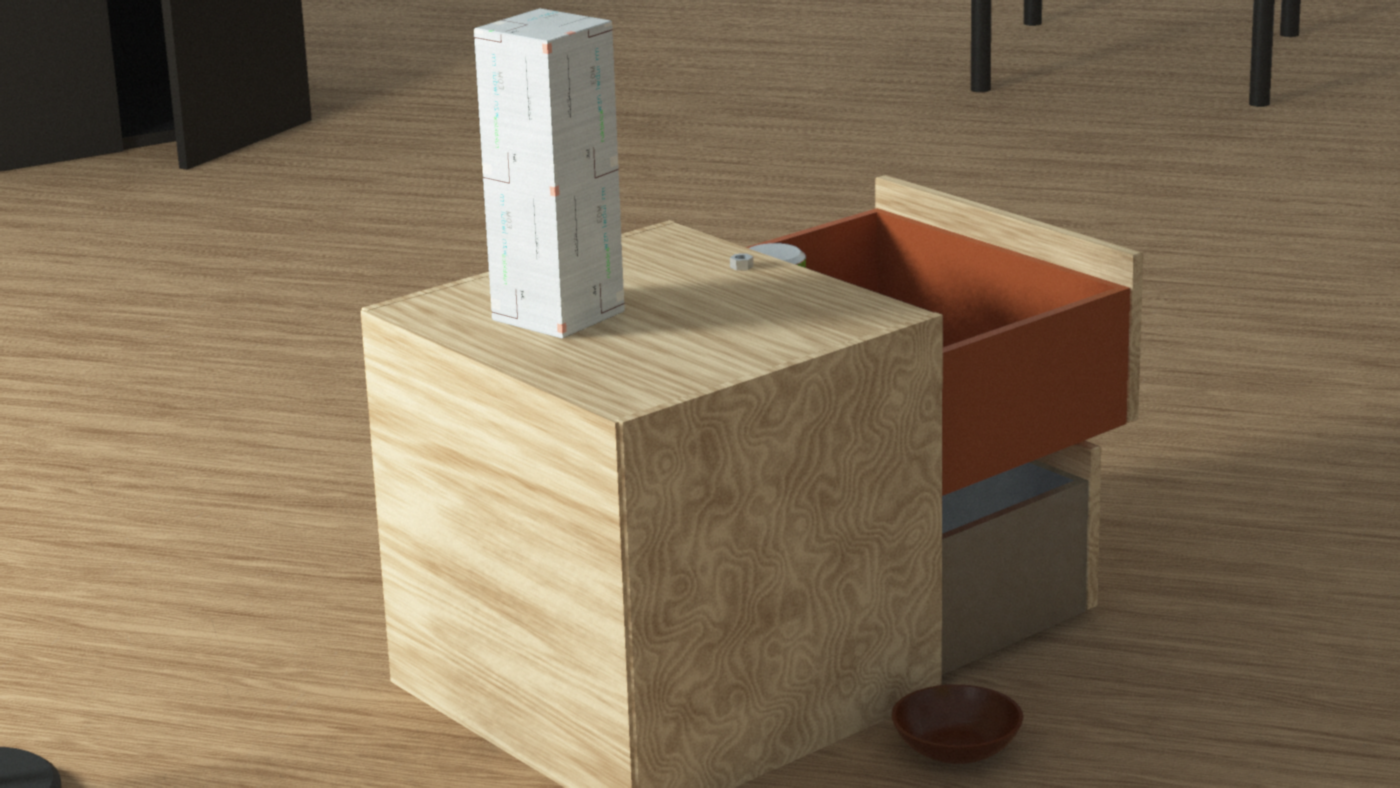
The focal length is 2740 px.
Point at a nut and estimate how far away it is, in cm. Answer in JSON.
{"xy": [741, 262], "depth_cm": 213.5}
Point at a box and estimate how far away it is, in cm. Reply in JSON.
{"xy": [550, 170], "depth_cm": 196.2}
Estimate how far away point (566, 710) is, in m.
1.998
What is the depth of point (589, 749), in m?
1.987
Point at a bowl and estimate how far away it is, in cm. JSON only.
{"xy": [957, 722], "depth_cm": 208.9}
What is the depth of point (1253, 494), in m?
2.483
